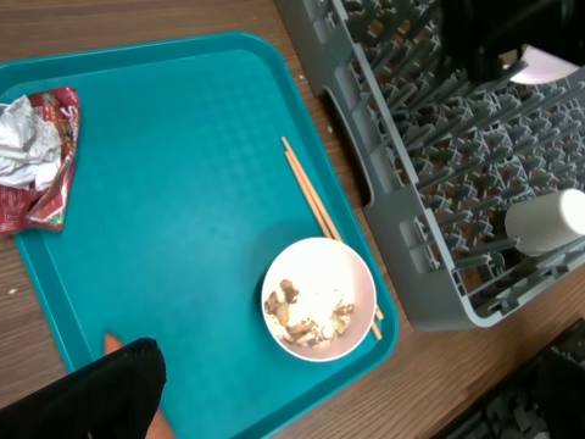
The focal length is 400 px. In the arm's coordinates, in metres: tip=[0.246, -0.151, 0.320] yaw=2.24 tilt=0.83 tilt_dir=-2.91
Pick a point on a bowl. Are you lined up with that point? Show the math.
Bowl: pixel (322, 266)
Spot straight below the gripper: (207, 338)
Offset right in the picture ≈ 0.108 m
Offset up in the picture ≈ 0.075 m
Picture right, in the arm's axes = (cos(yaw), sin(yaw)) = (cos(2.24), sin(2.24)) = (-0.620, 0.784)
Picture up, in the arm's axes = (-sin(yaw), cos(yaw)) = (-0.784, -0.620)
Move = offset right × picture right + offset up × picture up = 0.108 × (-0.620, 0.784) + 0.075 × (-0.784, -0.620) = (-0.126, 0.038) m
New position = tip + move = (0.246, -0.151) + (-0.126, 0.038) = (0.120, -0.113) m
Length of the move = √((-0.126)² + 0.038²) = 0.132 m
Lined up (within 0.02 m)? 0.132 ≥ 0.02, so no
